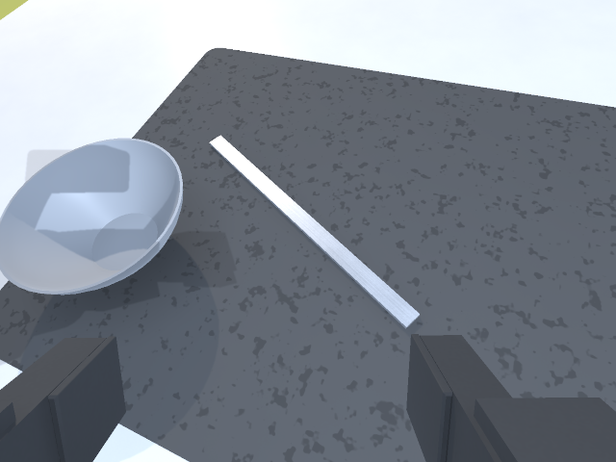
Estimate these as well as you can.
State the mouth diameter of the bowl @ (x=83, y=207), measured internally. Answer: 11.3 centimetres.
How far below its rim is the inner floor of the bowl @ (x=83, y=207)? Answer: 4.2 centimetres.
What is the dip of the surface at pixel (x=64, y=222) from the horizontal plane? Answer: 47 deg.
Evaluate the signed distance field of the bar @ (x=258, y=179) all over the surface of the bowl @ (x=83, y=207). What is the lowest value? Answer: 5.3 centimetres.
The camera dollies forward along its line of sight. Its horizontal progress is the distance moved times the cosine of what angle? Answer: 57 deg.
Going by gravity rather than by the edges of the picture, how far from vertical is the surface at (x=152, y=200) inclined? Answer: 46 deg.
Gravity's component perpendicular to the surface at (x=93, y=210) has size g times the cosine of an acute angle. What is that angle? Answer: 44 deg.
